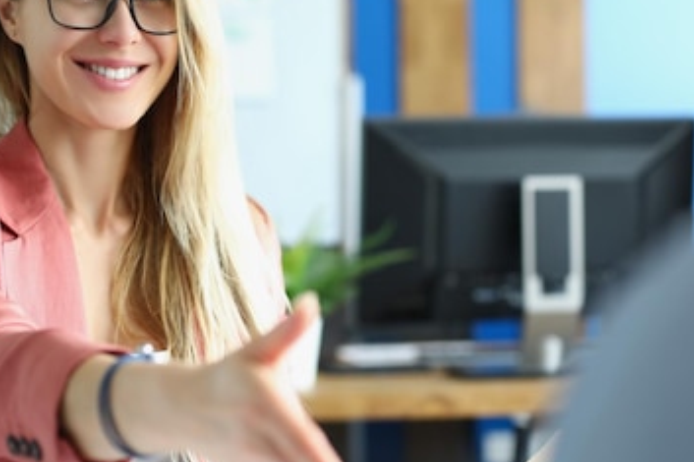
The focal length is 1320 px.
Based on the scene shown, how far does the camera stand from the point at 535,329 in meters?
2.63

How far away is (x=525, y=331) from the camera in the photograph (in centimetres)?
265

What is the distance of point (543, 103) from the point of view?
4.82m

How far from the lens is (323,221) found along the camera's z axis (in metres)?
4.49

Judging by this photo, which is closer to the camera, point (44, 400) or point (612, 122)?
point (44, 400)

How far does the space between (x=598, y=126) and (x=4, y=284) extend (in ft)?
5.23

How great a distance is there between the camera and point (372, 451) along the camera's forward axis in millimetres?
4441

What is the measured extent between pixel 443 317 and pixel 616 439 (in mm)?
2309

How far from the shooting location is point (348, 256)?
2766mm

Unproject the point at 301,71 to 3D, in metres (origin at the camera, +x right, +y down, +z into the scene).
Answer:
(-0.16, -0.56, 4.60)

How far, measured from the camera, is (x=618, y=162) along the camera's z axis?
8.64 feet

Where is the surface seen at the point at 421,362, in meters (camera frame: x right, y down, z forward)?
(0.15, 0.26, 2.65)

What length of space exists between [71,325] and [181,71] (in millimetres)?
322

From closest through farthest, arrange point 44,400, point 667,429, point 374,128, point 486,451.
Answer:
point 667,429, point 44,400, point 374,128, point 486,451

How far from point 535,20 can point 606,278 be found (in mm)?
2279

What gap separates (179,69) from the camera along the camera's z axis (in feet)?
4.91

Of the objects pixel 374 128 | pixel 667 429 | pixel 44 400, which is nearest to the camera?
pixel 667 429

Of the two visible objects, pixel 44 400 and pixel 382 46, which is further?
pixel 382 46

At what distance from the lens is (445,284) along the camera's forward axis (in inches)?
102

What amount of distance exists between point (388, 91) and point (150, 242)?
3362 millimetres

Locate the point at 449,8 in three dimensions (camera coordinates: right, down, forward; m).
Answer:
(0.37, -0.81, 4.78)

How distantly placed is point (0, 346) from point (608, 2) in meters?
4.23

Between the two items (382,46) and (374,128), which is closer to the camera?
(374,128)
